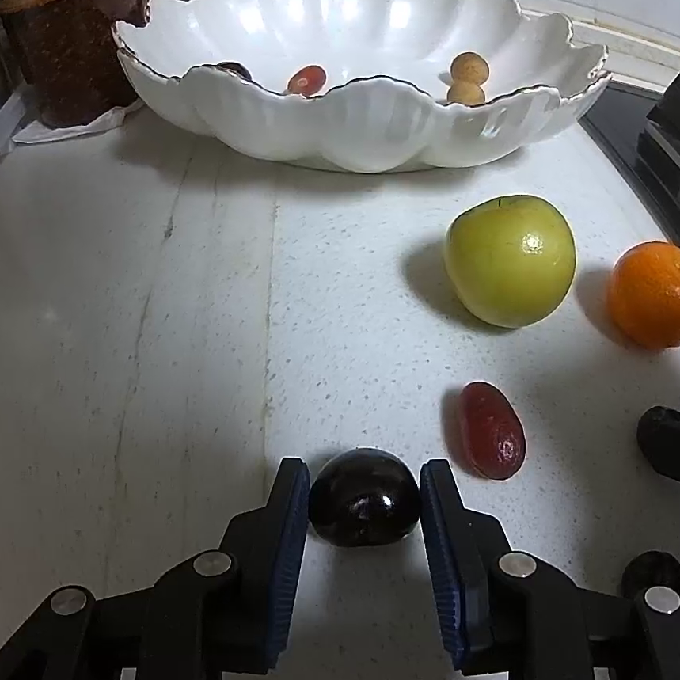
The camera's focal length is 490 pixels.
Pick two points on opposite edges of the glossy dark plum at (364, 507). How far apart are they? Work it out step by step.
True size ≈ 2.6 cm
Edges: (364, 448), (364, 545)
Size in the image = 545 - 448 = 97 px
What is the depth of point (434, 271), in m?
0.194
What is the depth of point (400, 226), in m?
0.210
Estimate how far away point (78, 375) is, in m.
0.156
